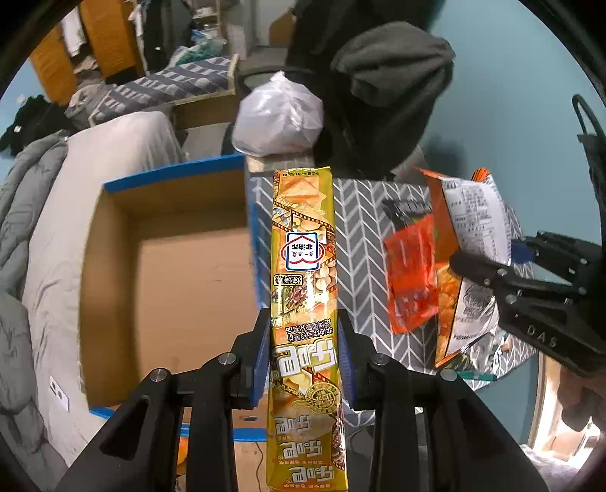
1. Compute the depth of the long yellow cracker pack seen at column 305, row 288 in camera coordinates. Answer in a sentence.
The depth is 0.112 m.
2. Can you estimate how far the orange pack seen at column 413, row 280 is from the open blue cardboard box seen at column 171, row 178? Tell me briefly.
Straight line: 0.343 m.
3. What distance is the open blue cardboard box seen at column 171, row 178 from the camera at? Tell me briefly.
Somewhere near 0.256 m.
4. depth check: the spot at pixel column 350, row 287 vs the orange pack seen at column 413, row 280, which is farther
Answer in a sentence.
It's the spot at pixel column 350, row 287.
5. Where along the depth axis is the spot at pixel column 123, row 225, counting from the camera? Tell me briefly.
Roughly 0.284 m.
6. Give me the direct distance from the spot at pixel column 350, row 287 to the long yellow cracker pack seen at column 305, row 288. Tell me briefly.
approx 0.222 m
7. Check whether the distance from the camera to the spot at pixel column 153, row 190 exceeds 0.6 m.
No.
8. In three-dimensional space, how far apart are the spot at pixel column 365, row 445 and the spot at pixel column 153, row 190? Tell me briefly.
Roughly 0.469 m in a straight line.
